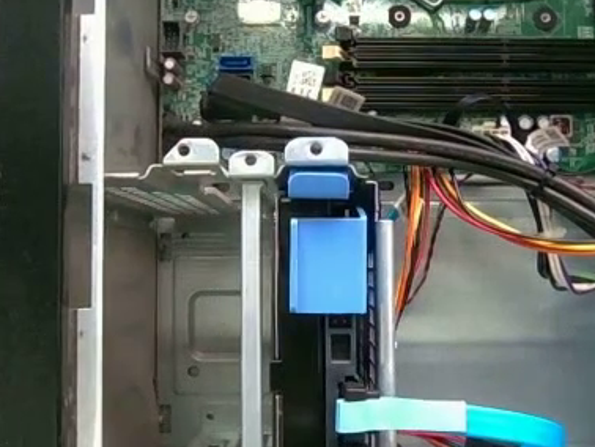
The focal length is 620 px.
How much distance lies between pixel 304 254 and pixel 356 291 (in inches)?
0.69

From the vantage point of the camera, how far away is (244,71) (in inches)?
12.32

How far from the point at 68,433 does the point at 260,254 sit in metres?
0.067

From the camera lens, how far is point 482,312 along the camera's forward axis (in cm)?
32.2

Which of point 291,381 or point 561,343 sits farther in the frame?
point 561,343

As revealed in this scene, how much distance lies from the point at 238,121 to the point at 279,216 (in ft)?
0.328

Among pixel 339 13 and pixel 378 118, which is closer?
pixel 378 118

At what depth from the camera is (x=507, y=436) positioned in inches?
6.46

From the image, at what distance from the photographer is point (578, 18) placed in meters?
0.314

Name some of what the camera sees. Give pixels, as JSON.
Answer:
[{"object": "drive cage", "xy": [232, 331]}]

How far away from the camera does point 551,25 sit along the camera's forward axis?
313mm

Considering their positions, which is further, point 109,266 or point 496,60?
point 496,60

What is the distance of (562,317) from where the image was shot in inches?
12.64

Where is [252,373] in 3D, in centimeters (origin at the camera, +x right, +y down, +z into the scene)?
(-1.2, 4.1, 17.0)

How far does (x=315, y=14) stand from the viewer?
0.317 metres

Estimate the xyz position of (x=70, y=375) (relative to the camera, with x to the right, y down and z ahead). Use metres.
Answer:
(-0.057, 0.038, 0.156)

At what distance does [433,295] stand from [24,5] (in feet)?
0.769

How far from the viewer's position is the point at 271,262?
17.4 cm
